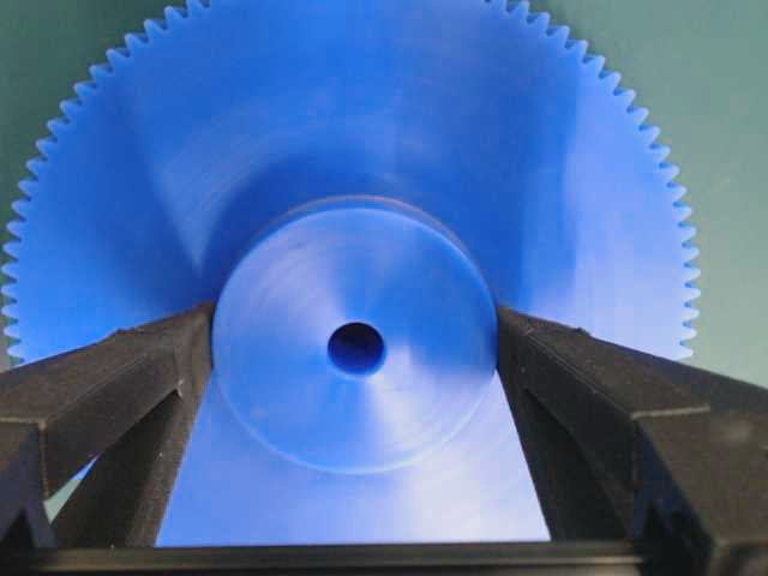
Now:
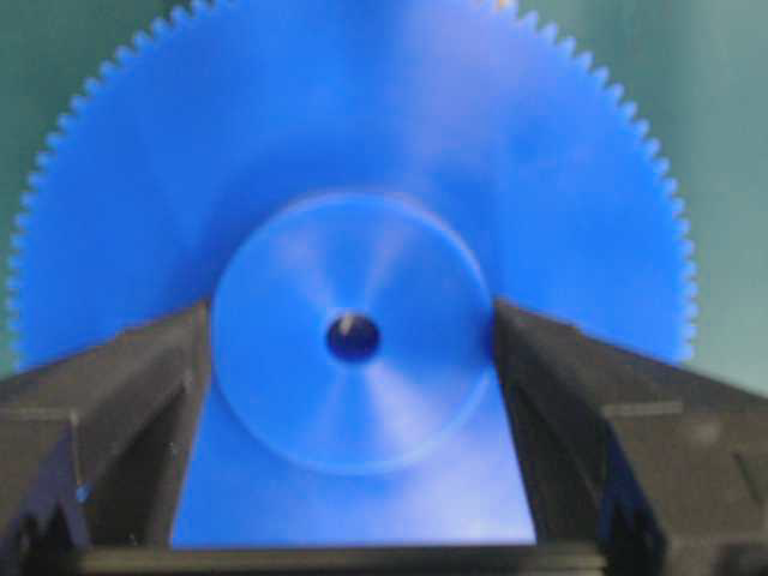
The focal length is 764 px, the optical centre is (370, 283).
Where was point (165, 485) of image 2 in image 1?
on the gripper
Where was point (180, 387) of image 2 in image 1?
on the gripper
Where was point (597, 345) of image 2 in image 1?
on the gripper
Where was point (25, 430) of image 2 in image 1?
on the gripper
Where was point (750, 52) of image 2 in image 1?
out of view
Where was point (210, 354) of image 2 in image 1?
moved
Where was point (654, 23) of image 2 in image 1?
out of view
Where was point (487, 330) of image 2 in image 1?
moved
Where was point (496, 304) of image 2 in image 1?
moved
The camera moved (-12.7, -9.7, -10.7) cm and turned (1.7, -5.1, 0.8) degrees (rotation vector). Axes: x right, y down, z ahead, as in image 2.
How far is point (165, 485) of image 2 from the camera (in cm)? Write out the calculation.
Match in image 1: it moves with the camera, so can't triangulate
Estimated depth ≈ 13.4 cm
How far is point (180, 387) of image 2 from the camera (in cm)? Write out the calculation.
Match in image 1: it moves with the camera, so can't triangulate
Estimated depth ≈ 14.2 cm
